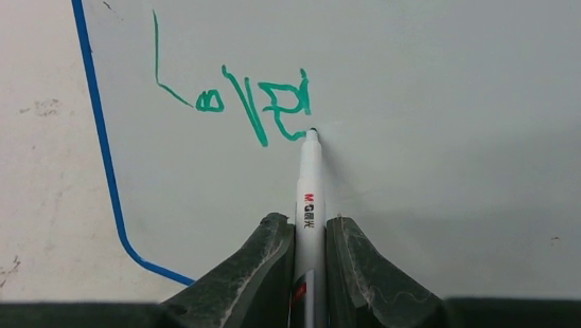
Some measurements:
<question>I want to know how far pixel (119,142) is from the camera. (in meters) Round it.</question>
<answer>0.24</answer>
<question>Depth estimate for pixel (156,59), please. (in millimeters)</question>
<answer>209</answer>
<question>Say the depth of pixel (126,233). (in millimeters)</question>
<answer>276</answer>
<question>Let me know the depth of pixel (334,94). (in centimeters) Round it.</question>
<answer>17</answer>
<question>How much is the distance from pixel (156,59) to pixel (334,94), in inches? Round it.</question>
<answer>3</answer>
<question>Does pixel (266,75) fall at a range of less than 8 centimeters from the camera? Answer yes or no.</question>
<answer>no</answer>
